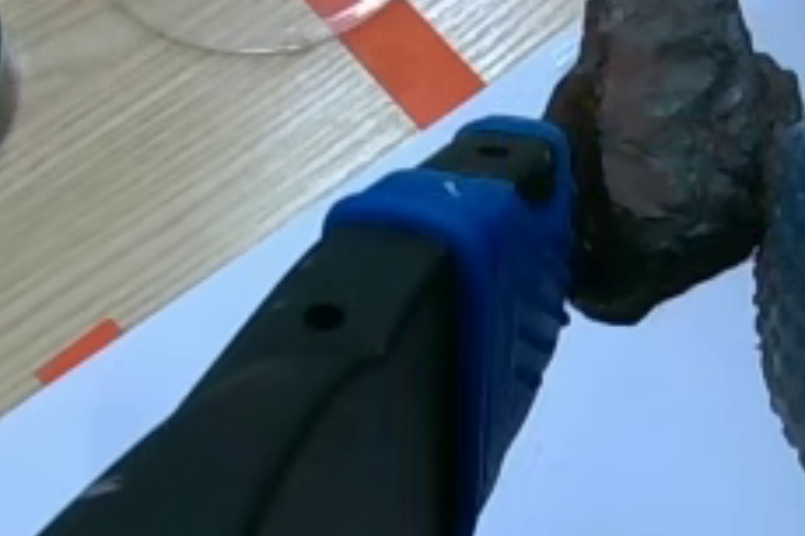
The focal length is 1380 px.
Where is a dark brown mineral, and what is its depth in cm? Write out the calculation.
Position in the image: (666, 106)
Edge pixels: (570, 156), (782, 127)
Span in pixels = √((782 - 570)² + (156 - 127)²) = 214 px
Physical span ≈ 2.1 cm
Depth = focal length · physical span / span in pixels = 1380 · 2.1 / 214 = 13.5 cm
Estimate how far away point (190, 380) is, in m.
0.30
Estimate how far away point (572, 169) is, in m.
0.14
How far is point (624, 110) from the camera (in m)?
0.13
